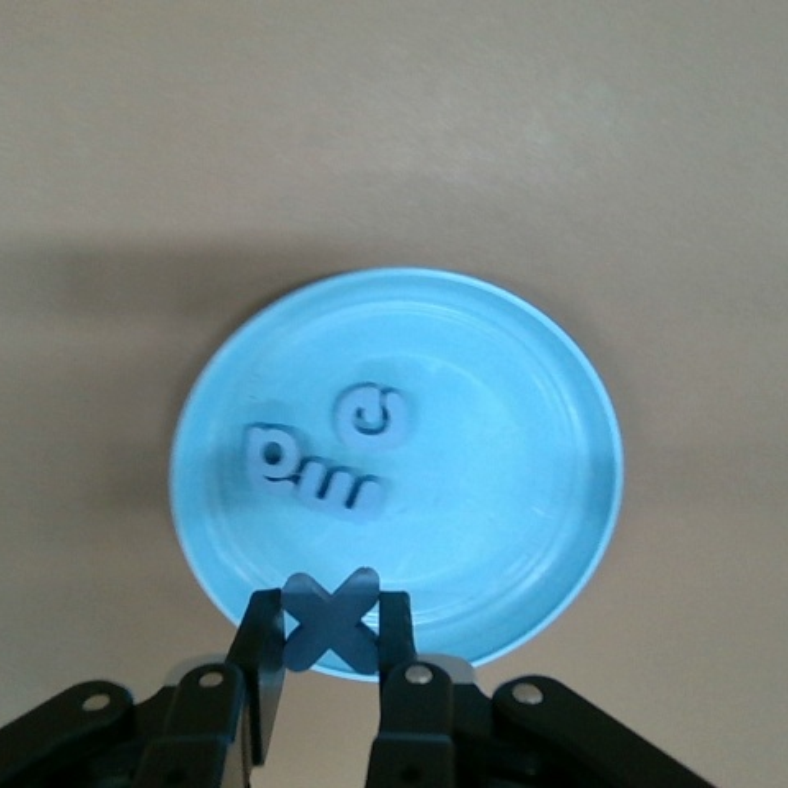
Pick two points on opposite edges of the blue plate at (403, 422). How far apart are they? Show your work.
True size ≈ 19.4 cm
Edge pixels: (181, 418), (619, 496)
Apparent size = √((619 − 181)² + (496 − 418)²) = 445 px
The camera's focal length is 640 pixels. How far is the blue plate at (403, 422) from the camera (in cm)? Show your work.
Distance from the camera = focal length × true size / apparent size = 640 × 19.4 / 445 = 27.9 cm
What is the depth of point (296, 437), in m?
0.286
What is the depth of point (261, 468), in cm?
28.6
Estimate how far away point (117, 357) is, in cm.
28.0
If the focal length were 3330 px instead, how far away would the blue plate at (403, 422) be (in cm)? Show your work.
Distance from the camera = focal length × true size / apparent size = 3330 × 19.4 / 445 = 145.2 cm
